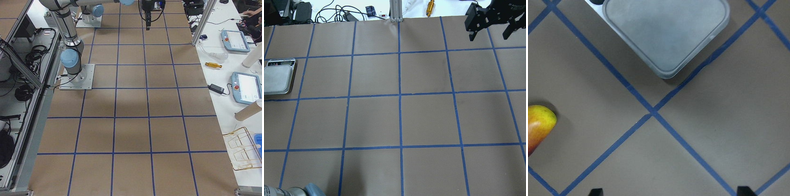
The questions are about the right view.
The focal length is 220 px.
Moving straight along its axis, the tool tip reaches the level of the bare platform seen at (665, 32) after 183 millimeters.
